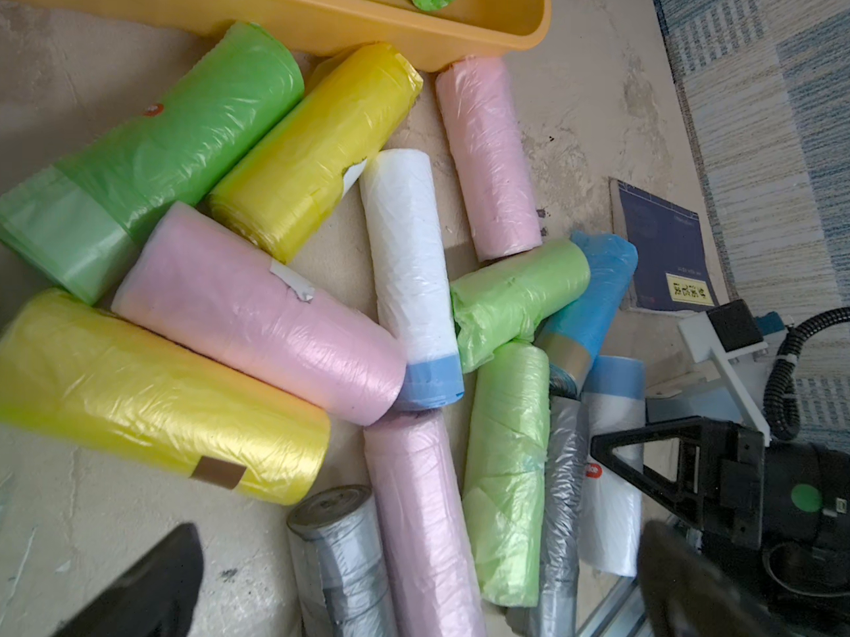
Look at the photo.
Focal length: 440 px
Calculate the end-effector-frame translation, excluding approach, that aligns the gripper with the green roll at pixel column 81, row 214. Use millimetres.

left by 130, then up by 36

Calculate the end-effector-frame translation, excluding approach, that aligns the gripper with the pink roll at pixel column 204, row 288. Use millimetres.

left by 89, then up by 7

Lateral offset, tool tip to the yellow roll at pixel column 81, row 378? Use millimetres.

left by 121

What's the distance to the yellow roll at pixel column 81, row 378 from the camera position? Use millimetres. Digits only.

156

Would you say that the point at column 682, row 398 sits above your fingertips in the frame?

Yes

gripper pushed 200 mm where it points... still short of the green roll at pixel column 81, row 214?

No

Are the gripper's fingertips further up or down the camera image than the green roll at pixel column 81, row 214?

Down

